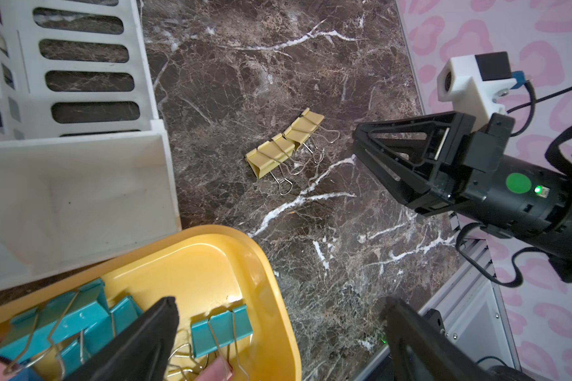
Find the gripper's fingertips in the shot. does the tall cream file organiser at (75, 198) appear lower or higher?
The tall cream file organiser at (75, 198) is higher in the shot.
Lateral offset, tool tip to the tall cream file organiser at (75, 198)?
Best guess: 15.7 cm to the left.
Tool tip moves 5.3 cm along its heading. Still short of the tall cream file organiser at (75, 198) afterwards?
yes
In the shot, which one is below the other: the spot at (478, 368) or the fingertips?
In the shot, the spot at (478, 368) is below the fingertips.
